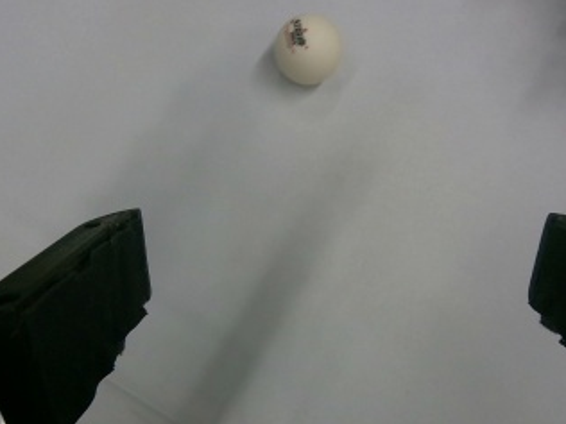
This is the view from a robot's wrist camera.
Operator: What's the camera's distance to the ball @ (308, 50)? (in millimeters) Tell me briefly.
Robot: Estimated at 217 millimeters.
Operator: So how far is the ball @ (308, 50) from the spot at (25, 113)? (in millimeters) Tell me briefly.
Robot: It comes to 176 millimeters.
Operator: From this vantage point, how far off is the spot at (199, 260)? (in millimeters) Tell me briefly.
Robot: That's 228 millimeters.
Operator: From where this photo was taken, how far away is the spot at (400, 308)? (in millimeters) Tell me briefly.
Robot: About 224 millimeters from the camera.
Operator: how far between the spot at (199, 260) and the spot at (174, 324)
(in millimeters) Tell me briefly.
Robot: 38 millimeters
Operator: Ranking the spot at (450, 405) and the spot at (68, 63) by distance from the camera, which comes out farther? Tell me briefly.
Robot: Probably the spot at (68, 63).
